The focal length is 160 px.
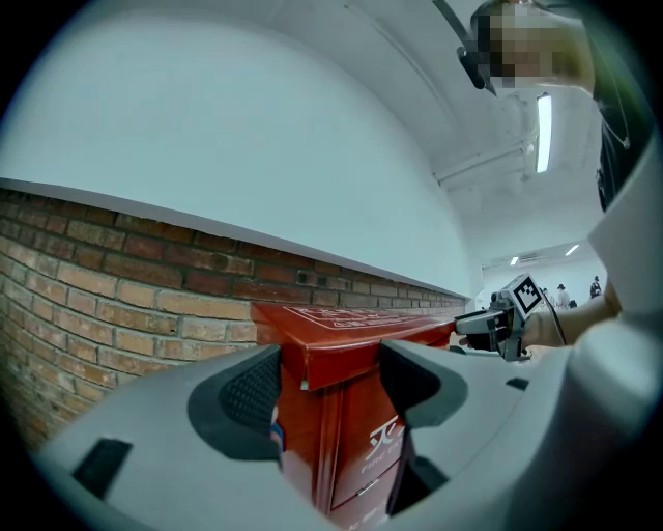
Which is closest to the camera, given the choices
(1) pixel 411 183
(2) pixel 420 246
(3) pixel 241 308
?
(3) pixel 241 308

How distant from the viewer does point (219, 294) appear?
13.69 inches

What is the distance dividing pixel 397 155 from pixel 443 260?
0.891 metres

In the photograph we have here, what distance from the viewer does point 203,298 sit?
12.70 inches

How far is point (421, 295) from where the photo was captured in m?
1.034

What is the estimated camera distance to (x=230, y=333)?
0.349 meters

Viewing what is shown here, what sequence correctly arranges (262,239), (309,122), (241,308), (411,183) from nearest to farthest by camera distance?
1. (262,239)
2. (241,308)
3. (309,122)
4. (411,183)

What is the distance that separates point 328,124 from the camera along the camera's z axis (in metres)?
0.501

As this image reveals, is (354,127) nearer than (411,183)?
Yes

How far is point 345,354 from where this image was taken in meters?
0.083

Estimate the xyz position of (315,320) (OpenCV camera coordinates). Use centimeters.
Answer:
(-1.4, 4.7, 12.8)

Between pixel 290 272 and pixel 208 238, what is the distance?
9.94 inches

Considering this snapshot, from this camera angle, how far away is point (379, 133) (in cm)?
78.6

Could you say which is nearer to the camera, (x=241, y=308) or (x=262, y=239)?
(x=262, y=239)

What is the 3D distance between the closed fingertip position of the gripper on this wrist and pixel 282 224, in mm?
295

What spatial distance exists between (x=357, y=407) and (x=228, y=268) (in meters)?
0.415

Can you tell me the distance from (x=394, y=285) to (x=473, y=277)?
2.779m

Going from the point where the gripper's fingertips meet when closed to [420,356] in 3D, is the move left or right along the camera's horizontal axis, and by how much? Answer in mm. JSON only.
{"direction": "right", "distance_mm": 34}

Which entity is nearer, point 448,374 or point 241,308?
point 448,374

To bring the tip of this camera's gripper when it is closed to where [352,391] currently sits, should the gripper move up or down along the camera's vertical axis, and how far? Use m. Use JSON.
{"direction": "down", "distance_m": 0.038}

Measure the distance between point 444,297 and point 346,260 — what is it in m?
1.558

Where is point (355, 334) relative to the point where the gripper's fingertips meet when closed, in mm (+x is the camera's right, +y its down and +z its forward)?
(9, -5, -7)

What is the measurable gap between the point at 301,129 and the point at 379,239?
47.0cm

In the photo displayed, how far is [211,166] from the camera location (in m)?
0.250

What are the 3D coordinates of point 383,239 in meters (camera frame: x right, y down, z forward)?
(0.199, -0.101, 0.578)

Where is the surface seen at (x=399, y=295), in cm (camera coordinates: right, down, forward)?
(38.6, 16.9, 84.4)

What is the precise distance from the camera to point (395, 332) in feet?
0.370
